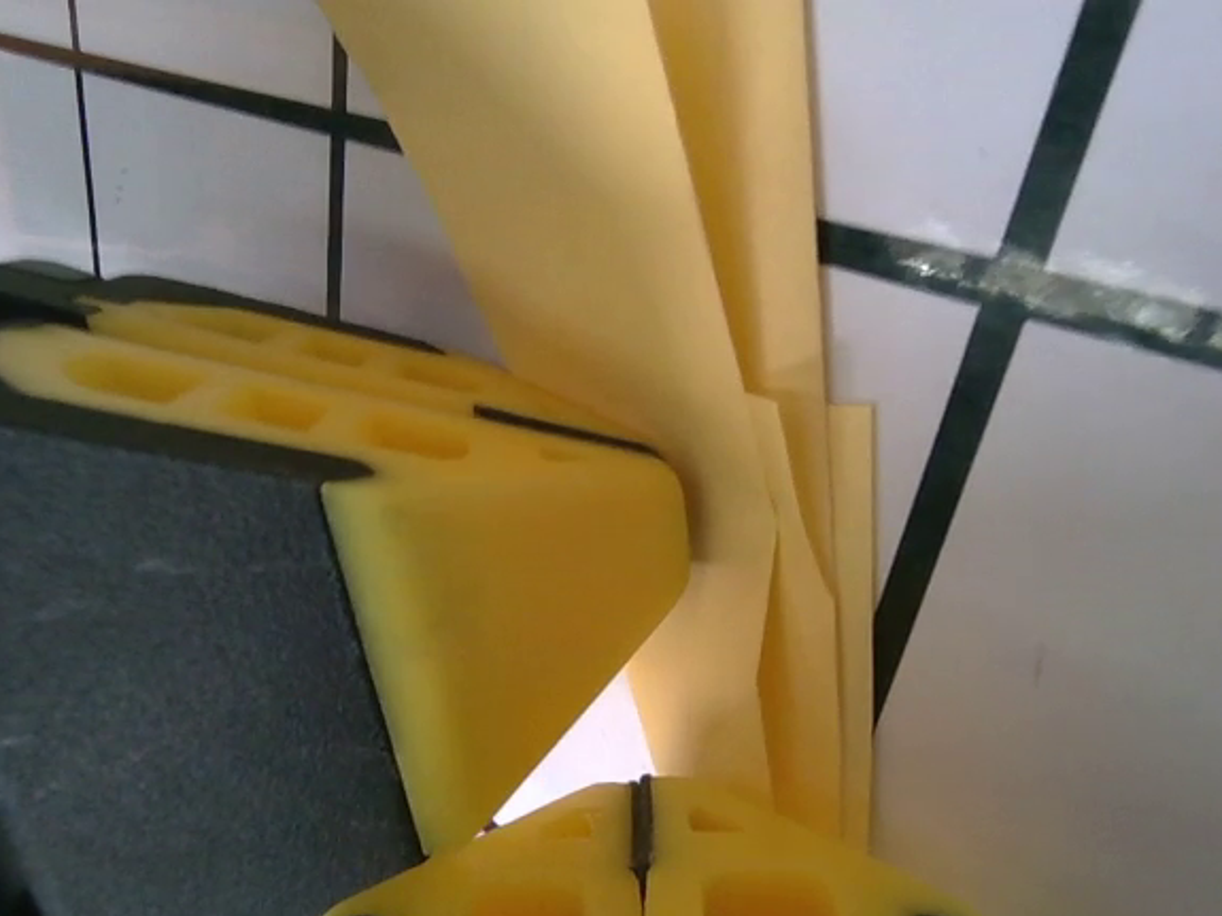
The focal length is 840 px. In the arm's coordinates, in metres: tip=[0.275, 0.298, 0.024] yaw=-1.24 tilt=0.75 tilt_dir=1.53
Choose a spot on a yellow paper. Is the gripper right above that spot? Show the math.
Yellow paper: pixel (532, 115)
Spot straight below the gripper: (701, 788)
Gap right in the picture ≈ -0.015 m
Gap up in the picture ≈ 0.076 m
Picture right, in the arm's axes = (cos(yaw), sin(yaw)) = (cos(-1.24), sin(-1.24)) = (0.325, -0.946)
Picture up, in the arm's axes = (-sin(yaw), cos(yaw)) = (0.946, 0.325)
Move = gap right * picture right + gap up * picture up = -0.015 * (0.325, -0.946) + 0.076 * (0.946, 0.325) = (0.067, 0.039) m
Target = tip + move = (0.275, 0.298) + (0.067, 0.039) = (0.342, 0.337) m
Distance to move = sqrt(0.067^2 + 0.039^2) = 0.078 m
Lined up (within 0.02 m)? 0.078 >= 0.02, so no
